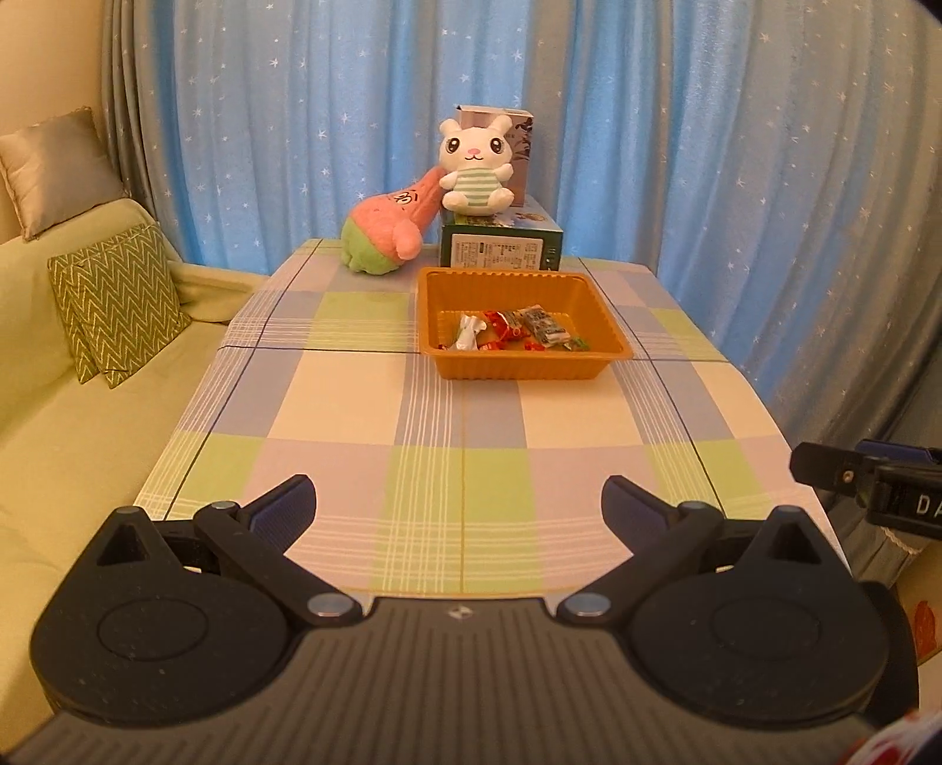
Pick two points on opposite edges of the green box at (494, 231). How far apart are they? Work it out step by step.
Actual size ≈ 20.1 cm
Edges: (441, 231), (562, 233)
Apparent size = √((562 − 441)² + (233 − 231)²) = 121 px
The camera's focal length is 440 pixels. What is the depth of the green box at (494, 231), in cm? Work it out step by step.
Distance = focal length × actual size / apparent size = 440 × 20.1 / 121 = 73.1 cm
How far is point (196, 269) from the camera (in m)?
1.203
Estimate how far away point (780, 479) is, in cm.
43.9
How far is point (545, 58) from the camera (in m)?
0.721
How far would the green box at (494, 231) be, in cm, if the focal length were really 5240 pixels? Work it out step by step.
Distance = focal length × actual size / apparent size = 5240 × 20.1 / 121 = 870.4 cm
